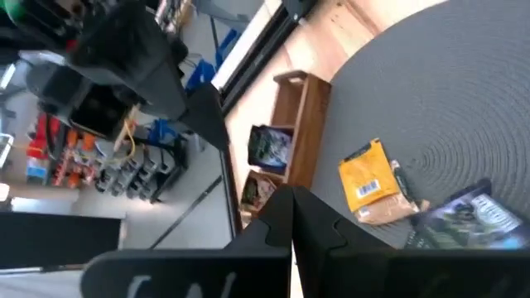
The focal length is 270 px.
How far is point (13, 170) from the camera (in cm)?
273.4
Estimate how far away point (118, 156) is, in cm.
259.4
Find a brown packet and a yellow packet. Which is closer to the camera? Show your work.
Brown packet: pixel (392, 207), depth ≈ 29.7 cm
Yellow packet: pixel (365, 170), depth ≈ 33.3 cm
Compare the depths: 29.7 < 33.3
Answer: brown packet
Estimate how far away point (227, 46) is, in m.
2.49
